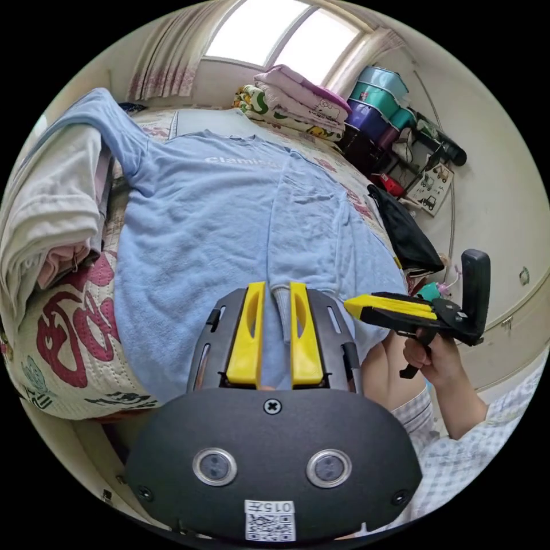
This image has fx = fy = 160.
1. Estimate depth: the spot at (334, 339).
~0.076m
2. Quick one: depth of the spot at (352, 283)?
~0.269m
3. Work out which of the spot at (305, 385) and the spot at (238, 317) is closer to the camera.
the spot at (305, 385)
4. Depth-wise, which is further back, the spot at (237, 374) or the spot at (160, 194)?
the spot at (160, 194)
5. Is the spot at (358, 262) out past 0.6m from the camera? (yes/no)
no
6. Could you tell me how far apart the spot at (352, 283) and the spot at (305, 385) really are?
~0.245m
